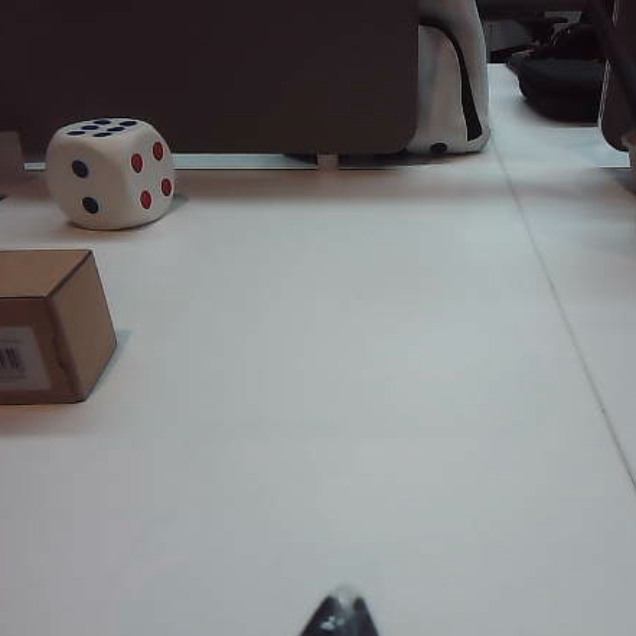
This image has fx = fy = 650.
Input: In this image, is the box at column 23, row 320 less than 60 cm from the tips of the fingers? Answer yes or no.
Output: yes
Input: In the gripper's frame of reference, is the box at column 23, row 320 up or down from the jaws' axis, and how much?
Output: 8.8 cm down
